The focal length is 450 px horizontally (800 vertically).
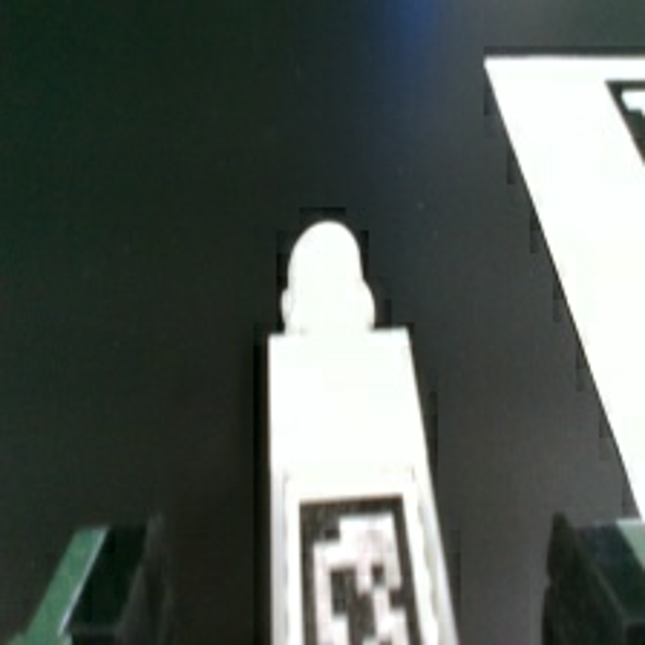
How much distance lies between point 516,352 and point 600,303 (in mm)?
33

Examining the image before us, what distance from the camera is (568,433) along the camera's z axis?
0.130m

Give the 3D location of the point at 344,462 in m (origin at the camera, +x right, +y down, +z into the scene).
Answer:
(0.003, 0.015, 0.086)

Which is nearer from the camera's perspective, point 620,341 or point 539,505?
point 539,505

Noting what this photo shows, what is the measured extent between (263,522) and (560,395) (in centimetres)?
8.9

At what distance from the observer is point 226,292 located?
14.2cm

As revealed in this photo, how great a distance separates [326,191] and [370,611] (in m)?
0.102

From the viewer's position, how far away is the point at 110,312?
13.6cm

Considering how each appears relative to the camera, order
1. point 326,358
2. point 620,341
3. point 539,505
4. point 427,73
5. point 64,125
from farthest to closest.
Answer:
point 427,73 > point 64,125 > point 620,341 > point 539,505 > point 326,358

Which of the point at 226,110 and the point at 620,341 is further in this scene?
the point at 226,110

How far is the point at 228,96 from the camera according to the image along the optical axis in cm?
18.0

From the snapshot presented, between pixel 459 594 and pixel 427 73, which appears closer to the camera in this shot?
pixel 459 594

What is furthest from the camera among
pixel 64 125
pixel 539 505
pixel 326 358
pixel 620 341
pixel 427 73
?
pixel 427 73

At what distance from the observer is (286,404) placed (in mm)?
90

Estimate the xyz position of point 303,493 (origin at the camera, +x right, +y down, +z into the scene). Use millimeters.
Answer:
(-4, 18, 83)

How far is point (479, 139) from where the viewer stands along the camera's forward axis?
0.590ft

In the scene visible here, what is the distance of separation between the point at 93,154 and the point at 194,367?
0.068 m

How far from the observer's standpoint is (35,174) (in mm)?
156

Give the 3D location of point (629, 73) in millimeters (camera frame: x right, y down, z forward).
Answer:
(137, -62, 206)

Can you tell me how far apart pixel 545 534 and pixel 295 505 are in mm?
73

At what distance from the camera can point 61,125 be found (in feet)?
0.546

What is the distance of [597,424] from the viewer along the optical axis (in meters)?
0.132

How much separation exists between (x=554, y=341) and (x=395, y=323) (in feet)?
0.163
